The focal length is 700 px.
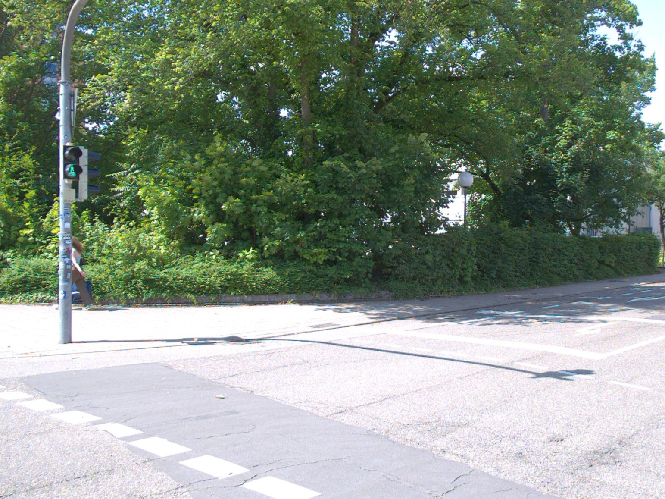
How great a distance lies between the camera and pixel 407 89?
71.1 feet

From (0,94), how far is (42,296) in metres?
7.40

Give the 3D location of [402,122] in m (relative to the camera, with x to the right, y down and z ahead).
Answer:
(2.30, -4.00, 22.86)

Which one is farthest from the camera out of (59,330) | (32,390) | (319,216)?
(319,216)

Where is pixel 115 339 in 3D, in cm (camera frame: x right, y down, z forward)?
(-376, 148, 1227)

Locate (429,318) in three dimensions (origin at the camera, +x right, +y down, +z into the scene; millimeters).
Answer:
(2205, 1479, 15712)

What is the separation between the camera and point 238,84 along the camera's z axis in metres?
20.5

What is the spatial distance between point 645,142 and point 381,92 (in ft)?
73.0

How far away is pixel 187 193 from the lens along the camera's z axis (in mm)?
19195

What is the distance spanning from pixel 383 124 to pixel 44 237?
10920mm

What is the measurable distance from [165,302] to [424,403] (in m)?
11.5

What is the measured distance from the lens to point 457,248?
70.8 feet

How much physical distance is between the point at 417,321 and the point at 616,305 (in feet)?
20.3

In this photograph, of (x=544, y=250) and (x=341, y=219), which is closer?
(x=341, y=219)

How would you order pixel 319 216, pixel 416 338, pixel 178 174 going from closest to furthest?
pixel 416 338 < pixel 178 174 < pixel 319 216

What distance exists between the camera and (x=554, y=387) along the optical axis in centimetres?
752

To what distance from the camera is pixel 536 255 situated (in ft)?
85.7

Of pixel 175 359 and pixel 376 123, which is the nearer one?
pixel 175 359

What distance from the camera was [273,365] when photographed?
30.9 ft

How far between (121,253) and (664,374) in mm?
13235

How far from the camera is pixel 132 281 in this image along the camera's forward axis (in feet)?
57.0

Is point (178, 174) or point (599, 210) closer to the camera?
point (178, 174)

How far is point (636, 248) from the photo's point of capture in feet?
112
